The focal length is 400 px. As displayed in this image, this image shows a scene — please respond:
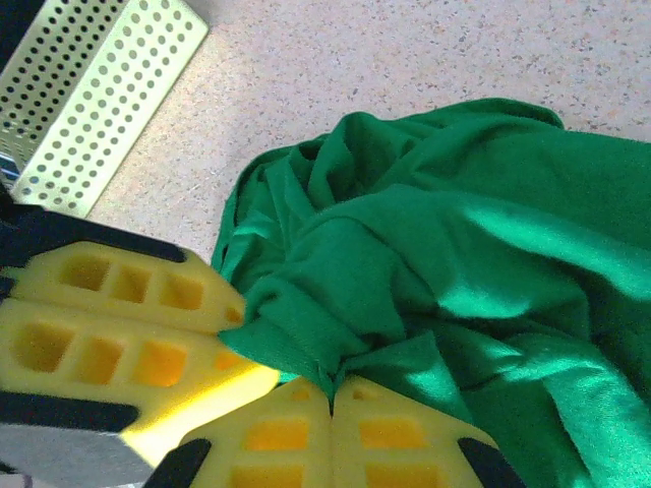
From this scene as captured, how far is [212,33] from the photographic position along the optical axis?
1.439 ft

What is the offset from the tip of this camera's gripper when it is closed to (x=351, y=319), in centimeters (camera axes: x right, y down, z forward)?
(0.5, -1.7, 0.5)

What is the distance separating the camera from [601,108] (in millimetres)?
226

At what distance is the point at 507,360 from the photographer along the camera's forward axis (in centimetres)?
14.1

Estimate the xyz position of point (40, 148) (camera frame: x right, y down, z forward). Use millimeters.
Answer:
(-285, -98, 391)

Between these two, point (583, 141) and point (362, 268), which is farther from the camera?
point (583, 141)

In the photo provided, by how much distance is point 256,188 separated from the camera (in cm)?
31.2

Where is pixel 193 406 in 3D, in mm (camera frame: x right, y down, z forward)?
(-29, 35, 87)

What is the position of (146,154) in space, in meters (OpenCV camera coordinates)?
(-0.200, -0.105, 0.440)

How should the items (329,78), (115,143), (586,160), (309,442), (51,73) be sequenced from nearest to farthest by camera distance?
(309,442) → (586,160) → (329,78) → (115,143) → (51,73)

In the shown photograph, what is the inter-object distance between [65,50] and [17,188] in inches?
9.41

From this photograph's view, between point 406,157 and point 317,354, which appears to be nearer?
point 317,354

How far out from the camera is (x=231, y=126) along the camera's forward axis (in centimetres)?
38.1

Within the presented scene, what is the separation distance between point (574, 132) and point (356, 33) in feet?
0.698

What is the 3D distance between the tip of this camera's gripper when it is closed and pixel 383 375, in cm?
1.4

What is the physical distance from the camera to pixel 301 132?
0.334 metres

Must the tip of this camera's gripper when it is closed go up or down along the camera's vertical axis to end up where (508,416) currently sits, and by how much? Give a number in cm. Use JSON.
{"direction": "down", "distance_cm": 2.8}

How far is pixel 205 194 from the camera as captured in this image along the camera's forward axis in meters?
0.374

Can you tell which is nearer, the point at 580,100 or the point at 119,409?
the point at 119,409

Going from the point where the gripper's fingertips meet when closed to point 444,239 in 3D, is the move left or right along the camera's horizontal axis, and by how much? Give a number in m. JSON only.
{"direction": "right", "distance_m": 0.038}

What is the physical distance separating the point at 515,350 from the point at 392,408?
87 millimetres

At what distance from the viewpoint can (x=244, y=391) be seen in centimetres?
9.5

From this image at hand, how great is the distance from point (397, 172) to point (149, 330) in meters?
0.168

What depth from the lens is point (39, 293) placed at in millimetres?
88

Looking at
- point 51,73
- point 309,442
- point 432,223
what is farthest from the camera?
point 51,73

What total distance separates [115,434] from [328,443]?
0.044 metres

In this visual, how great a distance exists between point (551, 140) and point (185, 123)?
1.163ft
